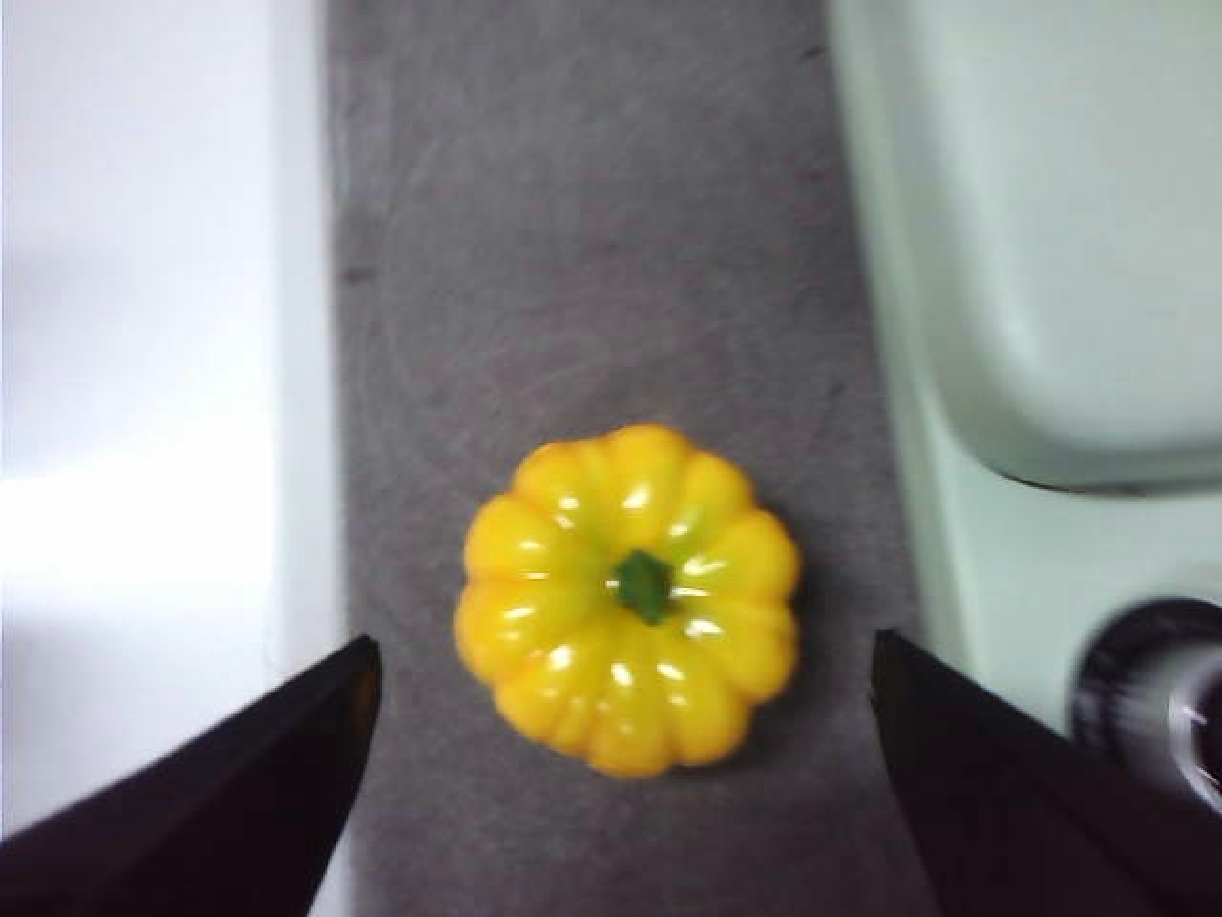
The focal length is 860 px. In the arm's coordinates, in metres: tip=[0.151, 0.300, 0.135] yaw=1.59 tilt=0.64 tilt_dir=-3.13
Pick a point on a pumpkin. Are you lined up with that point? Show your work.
Pumpkin: at (631, 598)
Where the gripper would land if lowered straight down: (627, 672)
Gap right in the picture ~ 0.000 m
Gap up in the picture ~ 0.014 m
Picture right, in the arm's axes = (cos(yaw), sin(yaw)) = (cos(1.59), sin(1.59)) = (-0.019, 1.000)
Picture up, in the arm's axes = (-sin(yaw), cos(yaw)) = (-1.000, -0.019)
Move = gap right * picture right + gap up * picture up = 0.000 * (-0.019, 1.000) + 0.014 * (-1.000, -0.019) = (-0.014, 0.000) m
Target = tip + move = (0.151, 0.300) + (-0.014, 0.000) = (0.137, 0.300) m
Distance to move = sqrt((-0.014)**2 + 0.000**2) = 0.014 m
Lined up (within 0.02 m)? 0.014 < 0.02, so yes
